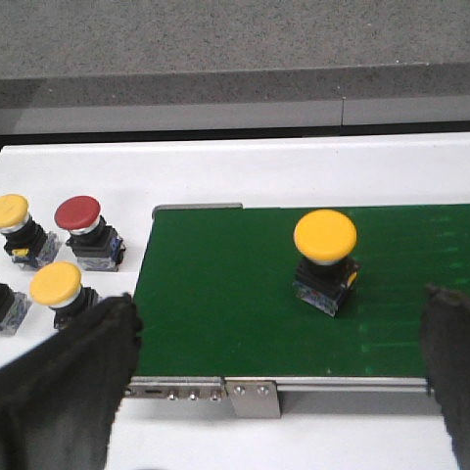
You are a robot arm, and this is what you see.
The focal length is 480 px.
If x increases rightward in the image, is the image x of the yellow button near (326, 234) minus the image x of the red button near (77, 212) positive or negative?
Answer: positive
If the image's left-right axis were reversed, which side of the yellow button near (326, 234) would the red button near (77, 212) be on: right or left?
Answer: right
